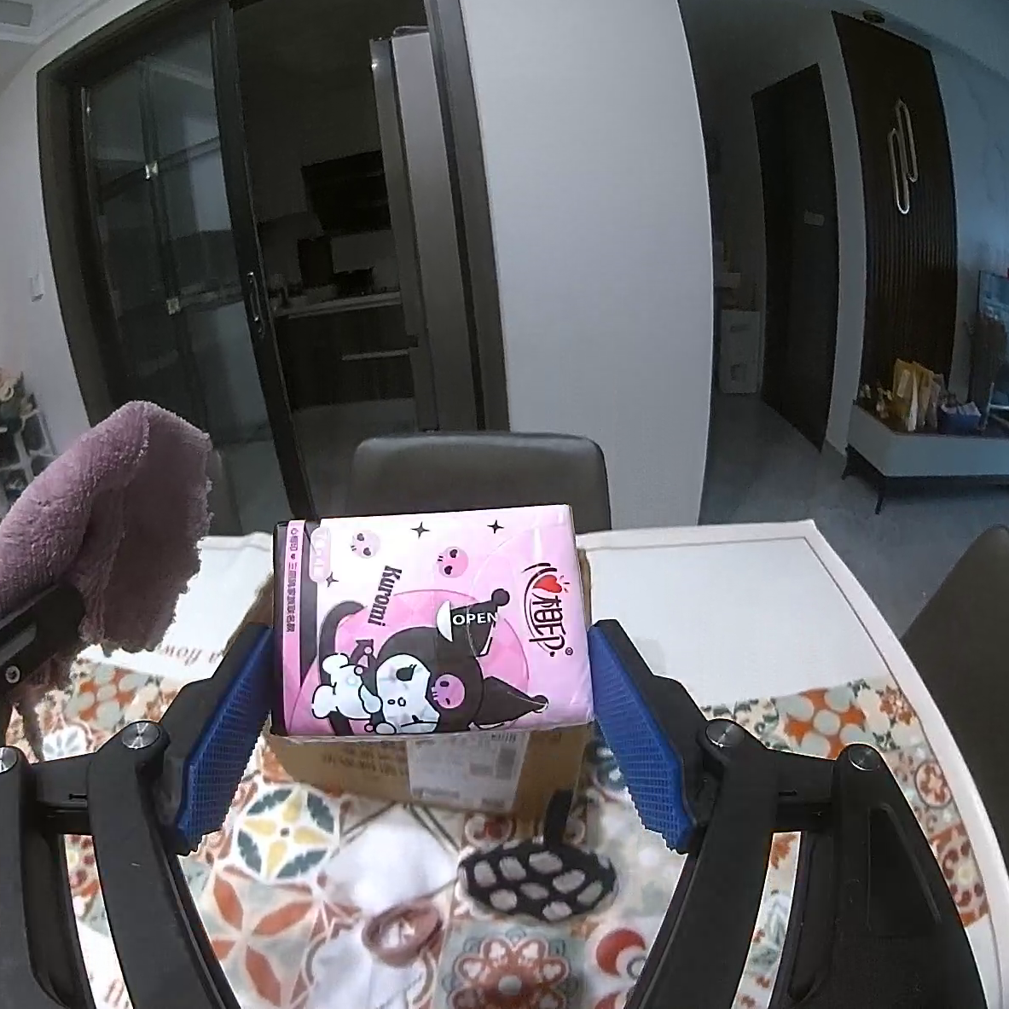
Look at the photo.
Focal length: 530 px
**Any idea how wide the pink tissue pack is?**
I'd put it at 6.9 cm.

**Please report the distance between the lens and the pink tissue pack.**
Estimated at 11.3 cm.

